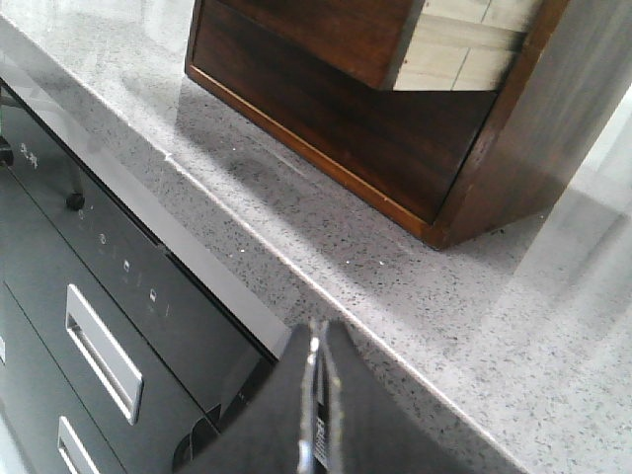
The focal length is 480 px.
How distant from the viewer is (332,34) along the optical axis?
243 mm

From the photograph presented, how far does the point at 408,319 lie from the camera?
0.271 metres

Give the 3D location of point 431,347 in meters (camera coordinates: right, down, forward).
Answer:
(0.059, 0.063, 0.256)

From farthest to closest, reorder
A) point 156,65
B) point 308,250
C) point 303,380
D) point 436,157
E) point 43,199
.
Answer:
point 43,199, point 156,65, point 436,157, point 308,250, point 303,380

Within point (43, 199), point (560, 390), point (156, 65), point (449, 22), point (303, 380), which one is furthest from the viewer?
point (43, 199)

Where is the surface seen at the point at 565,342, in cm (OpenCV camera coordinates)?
(15.0, 7.1, 29.8)

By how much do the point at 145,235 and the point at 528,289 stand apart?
31.6cm

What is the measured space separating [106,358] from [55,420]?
0.261 meters

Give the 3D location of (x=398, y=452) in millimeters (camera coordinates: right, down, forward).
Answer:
(11, 30, 65)

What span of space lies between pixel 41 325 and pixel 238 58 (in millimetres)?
466

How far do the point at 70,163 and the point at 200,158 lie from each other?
0.703 ft

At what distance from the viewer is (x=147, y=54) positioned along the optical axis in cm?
54.7

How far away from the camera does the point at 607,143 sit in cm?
70.8

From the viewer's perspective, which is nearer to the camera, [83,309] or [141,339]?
[141,339]

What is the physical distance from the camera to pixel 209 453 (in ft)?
0.219

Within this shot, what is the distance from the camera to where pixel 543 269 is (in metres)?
0.377

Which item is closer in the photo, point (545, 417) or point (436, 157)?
point (545, 417)

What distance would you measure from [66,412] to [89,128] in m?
0.428

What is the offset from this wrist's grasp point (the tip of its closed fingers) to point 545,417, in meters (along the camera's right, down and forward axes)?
(0.109, 0.060, 0.119)

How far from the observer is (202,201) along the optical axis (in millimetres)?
336

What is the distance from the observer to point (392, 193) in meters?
0.371

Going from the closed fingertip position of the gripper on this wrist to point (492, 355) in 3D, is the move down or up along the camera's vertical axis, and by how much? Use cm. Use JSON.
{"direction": "down", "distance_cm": 3.8}

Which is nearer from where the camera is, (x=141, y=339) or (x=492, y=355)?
(x=492, y=355)

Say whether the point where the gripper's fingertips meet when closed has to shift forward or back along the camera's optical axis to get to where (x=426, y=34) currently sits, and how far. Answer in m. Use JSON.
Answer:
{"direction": "forward", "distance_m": 0.109}

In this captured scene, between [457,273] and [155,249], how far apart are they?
0.831 ft

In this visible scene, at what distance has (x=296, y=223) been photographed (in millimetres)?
326

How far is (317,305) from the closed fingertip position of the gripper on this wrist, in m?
0.156
